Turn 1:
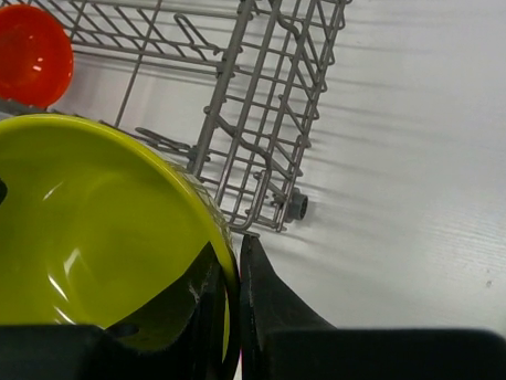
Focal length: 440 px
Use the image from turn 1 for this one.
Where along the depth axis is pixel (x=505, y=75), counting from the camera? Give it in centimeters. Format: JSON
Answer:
{"answer_cm": 41.3}
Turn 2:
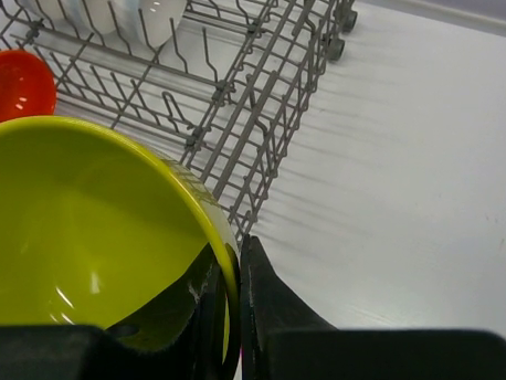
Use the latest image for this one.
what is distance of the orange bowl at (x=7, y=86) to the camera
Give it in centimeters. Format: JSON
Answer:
{"answer_cm": 52.6}
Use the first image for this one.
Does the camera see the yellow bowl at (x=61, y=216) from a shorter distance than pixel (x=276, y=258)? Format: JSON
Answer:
{"answer": true}
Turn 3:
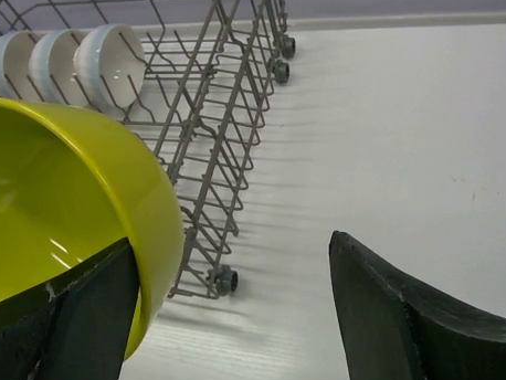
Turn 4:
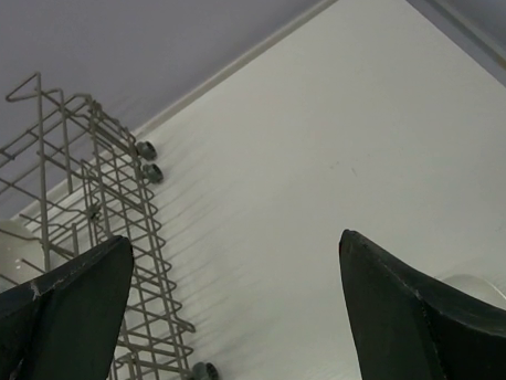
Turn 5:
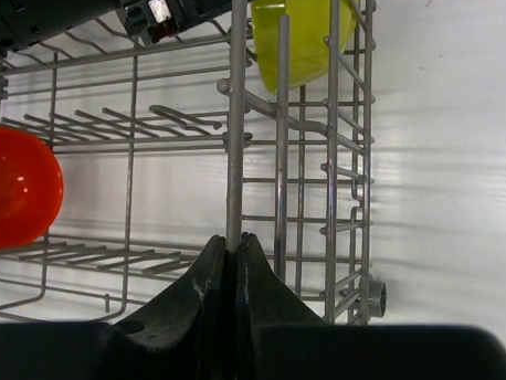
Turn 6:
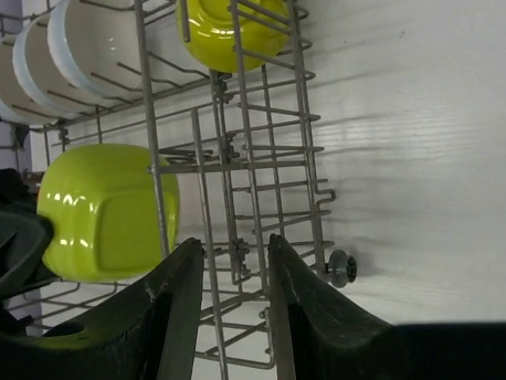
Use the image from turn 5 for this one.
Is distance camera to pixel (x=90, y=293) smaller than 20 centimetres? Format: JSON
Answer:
{"answer": false}
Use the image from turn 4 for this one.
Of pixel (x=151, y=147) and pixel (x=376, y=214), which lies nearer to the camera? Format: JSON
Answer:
{"answer": "pixel (x=376, y=214)"}
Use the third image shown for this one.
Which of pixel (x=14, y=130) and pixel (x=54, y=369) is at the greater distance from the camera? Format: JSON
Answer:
{"answer": "pixel (x=14, y=130)"}
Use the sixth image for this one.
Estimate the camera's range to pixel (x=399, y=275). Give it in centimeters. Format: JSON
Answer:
{"answer_cm": 40.2}
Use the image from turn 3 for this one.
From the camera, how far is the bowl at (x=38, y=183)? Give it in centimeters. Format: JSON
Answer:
{"answer_cm": 20.1}
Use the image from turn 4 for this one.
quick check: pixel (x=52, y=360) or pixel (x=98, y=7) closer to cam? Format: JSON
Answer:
{"answer": "pixel (x=52, y=360)"}
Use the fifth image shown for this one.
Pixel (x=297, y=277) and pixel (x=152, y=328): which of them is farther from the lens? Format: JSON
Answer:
{"answer": "pixel (x=297, y=277)"}
